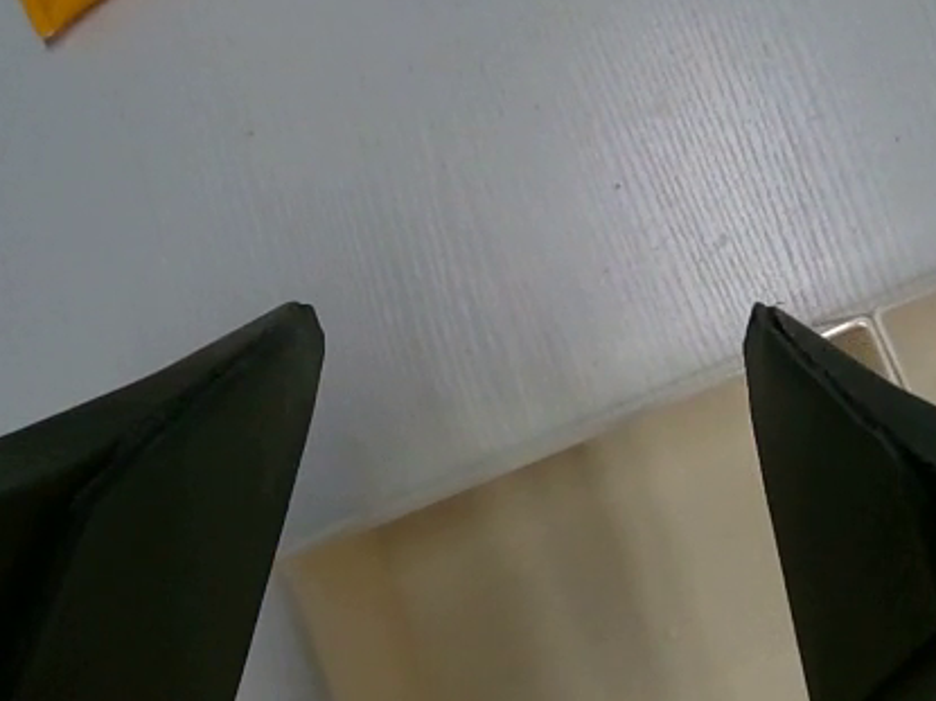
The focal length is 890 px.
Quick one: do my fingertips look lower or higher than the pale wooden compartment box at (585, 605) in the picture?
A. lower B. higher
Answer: B
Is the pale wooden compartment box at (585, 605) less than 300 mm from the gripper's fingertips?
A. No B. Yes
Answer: B
